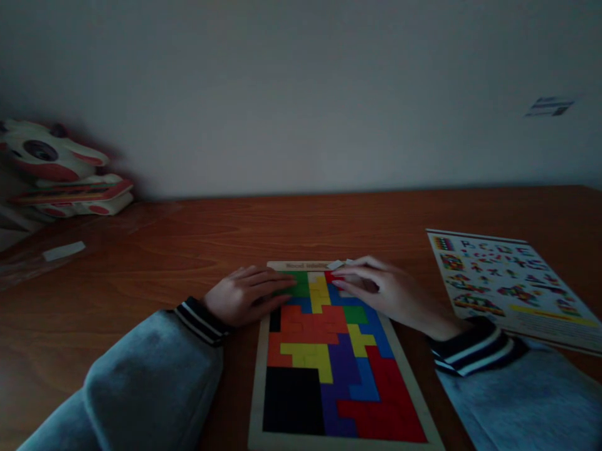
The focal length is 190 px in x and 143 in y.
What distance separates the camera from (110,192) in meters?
0.450

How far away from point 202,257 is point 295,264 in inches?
7.40

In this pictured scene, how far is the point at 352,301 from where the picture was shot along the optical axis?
1.015ft

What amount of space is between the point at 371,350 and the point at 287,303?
0.405 ft

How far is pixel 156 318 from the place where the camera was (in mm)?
219

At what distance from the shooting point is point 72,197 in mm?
434

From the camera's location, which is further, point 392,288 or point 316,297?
point 316,297

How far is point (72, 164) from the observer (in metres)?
0.409

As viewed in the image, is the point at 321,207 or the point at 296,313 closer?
the point at 296,313

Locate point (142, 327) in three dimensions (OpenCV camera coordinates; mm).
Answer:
(-192, 164, 212)

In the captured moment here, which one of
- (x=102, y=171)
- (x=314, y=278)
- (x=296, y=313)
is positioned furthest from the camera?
(x=102, y=171)

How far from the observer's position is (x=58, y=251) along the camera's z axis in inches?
15.13

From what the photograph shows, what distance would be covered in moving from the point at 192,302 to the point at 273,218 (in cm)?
29.5

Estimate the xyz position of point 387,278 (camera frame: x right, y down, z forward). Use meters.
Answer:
(0.109, 0.089, 0.271)

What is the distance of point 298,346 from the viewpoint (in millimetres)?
252

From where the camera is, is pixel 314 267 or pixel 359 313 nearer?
pixel 359 313

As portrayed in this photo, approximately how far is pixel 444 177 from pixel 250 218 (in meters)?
0.608

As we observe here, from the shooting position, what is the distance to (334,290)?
32.3 centimetres

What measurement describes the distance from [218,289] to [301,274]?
5.79 inches

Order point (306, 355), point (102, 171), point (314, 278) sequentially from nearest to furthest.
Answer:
point (306, 355)
point (314, 278)
point (102, 171)

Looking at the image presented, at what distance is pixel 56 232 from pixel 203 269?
0.517m

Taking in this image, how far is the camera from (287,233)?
17.18 inches

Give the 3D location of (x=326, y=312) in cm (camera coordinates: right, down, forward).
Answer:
(3.5, 16.6, 29.3)
